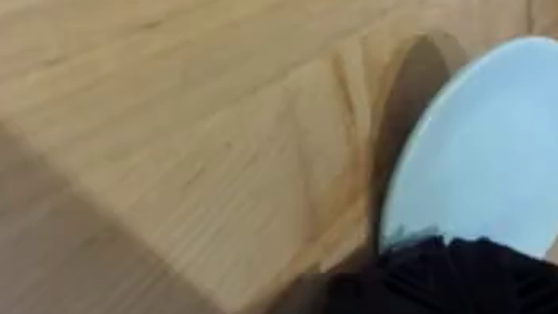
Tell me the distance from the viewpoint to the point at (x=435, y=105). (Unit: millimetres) Estimated at 188 millimetres.
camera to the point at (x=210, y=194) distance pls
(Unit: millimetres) The depth is 120 millimetres.
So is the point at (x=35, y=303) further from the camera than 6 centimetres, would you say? yes
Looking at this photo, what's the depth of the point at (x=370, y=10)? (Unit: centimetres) That's 16.8 centimetres.
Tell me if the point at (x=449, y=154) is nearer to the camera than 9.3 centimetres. no
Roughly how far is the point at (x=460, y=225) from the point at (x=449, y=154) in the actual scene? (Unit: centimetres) Somewhere around 2.8 centimetres.
